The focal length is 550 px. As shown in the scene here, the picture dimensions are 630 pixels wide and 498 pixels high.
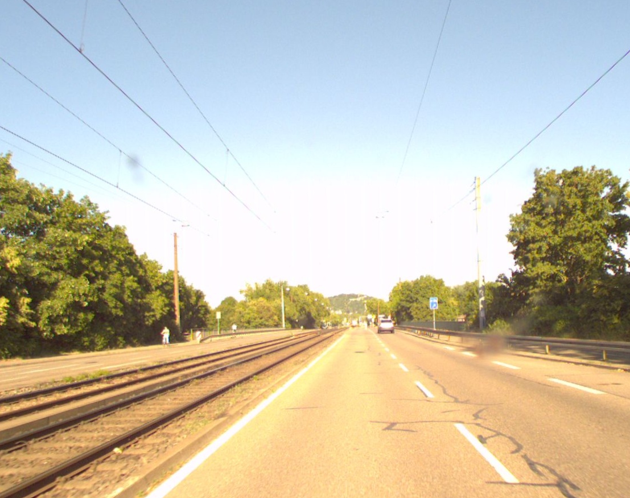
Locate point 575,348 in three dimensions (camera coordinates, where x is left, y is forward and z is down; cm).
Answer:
(-1082, 2179, 406)

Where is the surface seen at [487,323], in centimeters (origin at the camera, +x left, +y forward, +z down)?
(-1315, 4048, 560)

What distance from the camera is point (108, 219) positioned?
1823 inches

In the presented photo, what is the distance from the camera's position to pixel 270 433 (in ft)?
24.4

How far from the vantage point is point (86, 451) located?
7005mm

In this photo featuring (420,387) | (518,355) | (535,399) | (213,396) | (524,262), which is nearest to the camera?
(535,399)

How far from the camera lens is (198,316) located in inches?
2901

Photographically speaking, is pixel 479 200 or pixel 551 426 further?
pixel 479 200

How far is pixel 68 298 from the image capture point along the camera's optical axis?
38922 millimetres

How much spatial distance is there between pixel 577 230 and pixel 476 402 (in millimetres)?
23630

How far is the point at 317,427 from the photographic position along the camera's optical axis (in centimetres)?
788

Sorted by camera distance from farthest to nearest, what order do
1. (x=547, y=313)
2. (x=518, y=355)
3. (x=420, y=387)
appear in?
(x=547, y=313) > (x=518, y=355) > (x=420, y=387)

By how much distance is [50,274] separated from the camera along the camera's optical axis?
39.3m

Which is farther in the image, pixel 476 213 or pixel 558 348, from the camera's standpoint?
pixel 476 213

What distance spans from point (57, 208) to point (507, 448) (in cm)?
4654

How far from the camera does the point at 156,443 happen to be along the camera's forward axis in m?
7.00

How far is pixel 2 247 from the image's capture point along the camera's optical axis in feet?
120

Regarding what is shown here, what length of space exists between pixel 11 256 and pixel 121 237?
19140mm

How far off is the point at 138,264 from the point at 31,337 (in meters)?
18.1

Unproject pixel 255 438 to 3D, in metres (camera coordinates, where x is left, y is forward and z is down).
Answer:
(0.77, 7.12, 2.48)

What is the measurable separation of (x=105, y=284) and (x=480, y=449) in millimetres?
42134

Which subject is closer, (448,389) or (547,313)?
(448,389)

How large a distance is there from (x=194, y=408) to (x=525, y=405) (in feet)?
19.4
